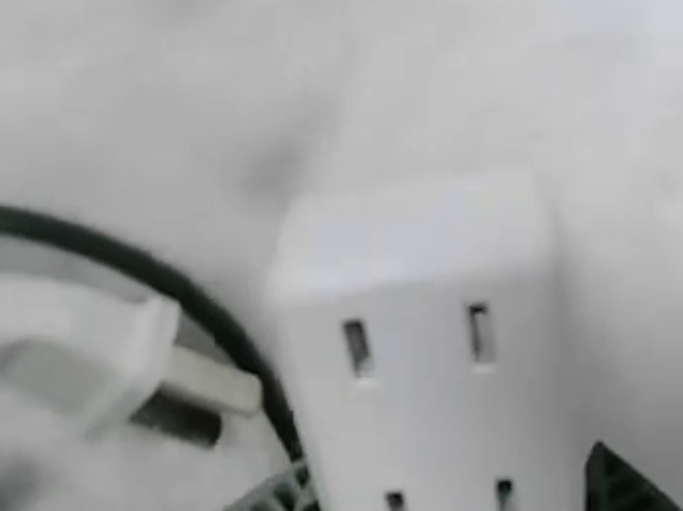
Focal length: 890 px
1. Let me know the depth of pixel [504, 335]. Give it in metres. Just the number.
0.093
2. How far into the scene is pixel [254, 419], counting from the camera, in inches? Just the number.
5.0
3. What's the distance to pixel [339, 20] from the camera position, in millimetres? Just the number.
102
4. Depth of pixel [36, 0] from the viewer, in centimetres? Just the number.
10.0
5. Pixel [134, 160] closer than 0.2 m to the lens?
yes
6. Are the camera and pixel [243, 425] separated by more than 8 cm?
yes
